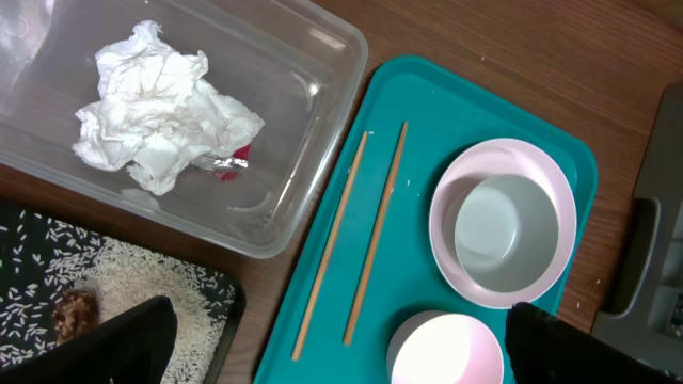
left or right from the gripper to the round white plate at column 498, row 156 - right
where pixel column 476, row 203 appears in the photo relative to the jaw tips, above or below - above
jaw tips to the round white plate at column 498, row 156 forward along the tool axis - 297 mm
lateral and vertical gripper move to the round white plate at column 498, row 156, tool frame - right 175 mm, then down 62 mm
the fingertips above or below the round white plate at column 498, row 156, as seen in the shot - below
